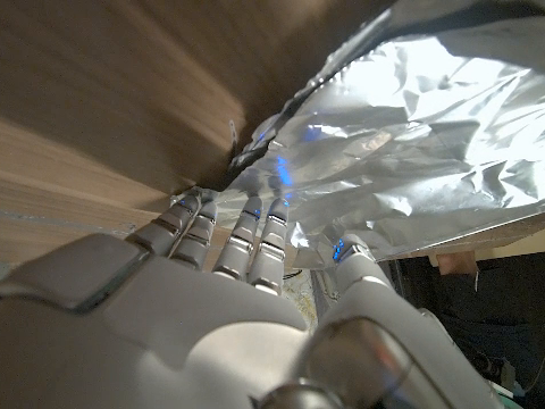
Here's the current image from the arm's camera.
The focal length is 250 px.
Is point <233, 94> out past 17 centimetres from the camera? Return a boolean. false
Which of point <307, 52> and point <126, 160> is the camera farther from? point <126, 160>
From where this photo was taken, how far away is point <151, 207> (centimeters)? 20.1
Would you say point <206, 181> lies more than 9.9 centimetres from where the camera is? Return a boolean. true
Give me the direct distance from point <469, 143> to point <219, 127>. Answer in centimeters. 11.7
